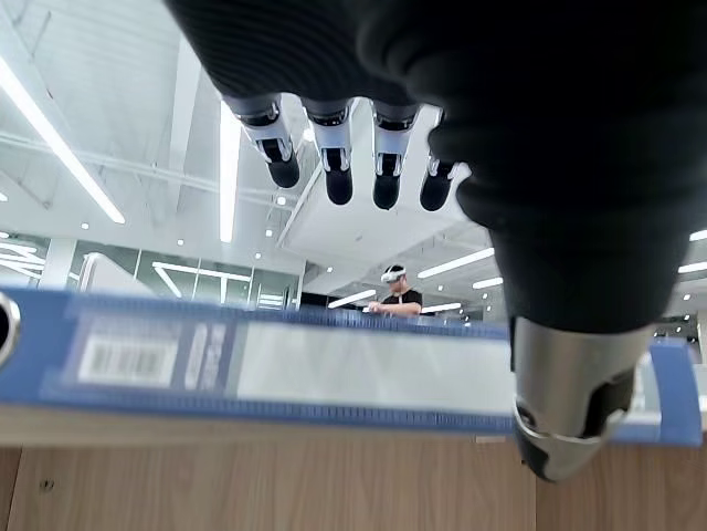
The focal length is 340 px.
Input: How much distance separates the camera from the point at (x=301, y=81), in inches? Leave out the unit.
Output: 3.3
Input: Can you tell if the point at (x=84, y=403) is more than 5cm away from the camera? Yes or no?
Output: Yes
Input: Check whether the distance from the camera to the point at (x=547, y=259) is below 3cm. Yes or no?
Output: No
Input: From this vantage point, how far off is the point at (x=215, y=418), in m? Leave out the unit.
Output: 0.088
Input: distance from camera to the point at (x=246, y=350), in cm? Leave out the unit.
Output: 9.0
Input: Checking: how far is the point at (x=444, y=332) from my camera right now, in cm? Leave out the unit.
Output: 10.0
